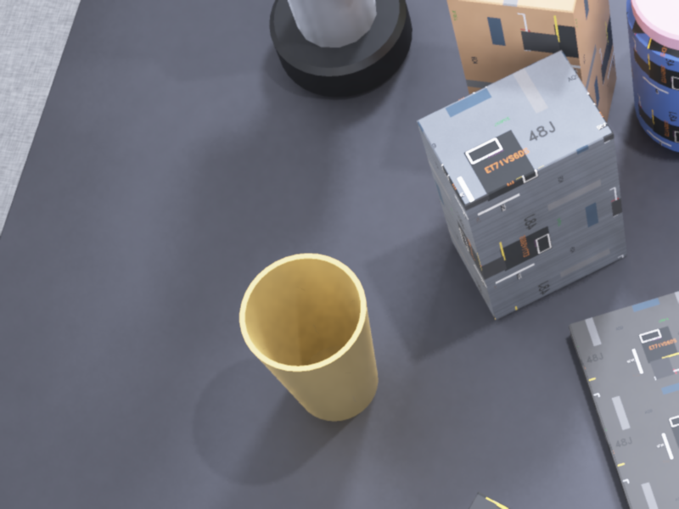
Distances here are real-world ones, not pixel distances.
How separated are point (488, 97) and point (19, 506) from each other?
39.2 cm

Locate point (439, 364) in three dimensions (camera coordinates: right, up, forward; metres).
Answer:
(0.062, -0.068, 1.166)

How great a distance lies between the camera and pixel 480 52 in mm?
1097

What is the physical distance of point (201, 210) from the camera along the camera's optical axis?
124.6 centimetres

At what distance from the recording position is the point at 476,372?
3.803 feet

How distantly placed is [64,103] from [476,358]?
352 millimetres

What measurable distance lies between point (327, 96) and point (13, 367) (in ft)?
0.90

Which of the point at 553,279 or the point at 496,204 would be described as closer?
the point at 496,204

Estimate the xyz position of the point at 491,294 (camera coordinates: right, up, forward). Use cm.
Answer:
(9.2, -2.4, 114.0)

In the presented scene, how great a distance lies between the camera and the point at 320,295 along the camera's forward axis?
3.703 ft

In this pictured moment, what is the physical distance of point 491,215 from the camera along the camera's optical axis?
1.06 metres

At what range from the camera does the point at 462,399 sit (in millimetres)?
1153

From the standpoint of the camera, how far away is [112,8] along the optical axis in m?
1.33

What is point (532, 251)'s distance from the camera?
111.5 cm

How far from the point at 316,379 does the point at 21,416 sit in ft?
0.75

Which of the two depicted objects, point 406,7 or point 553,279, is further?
point 406,7

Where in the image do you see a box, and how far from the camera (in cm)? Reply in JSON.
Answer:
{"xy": [527, 183], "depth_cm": 104.4}

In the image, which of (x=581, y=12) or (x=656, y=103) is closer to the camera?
(x=581, y=12)
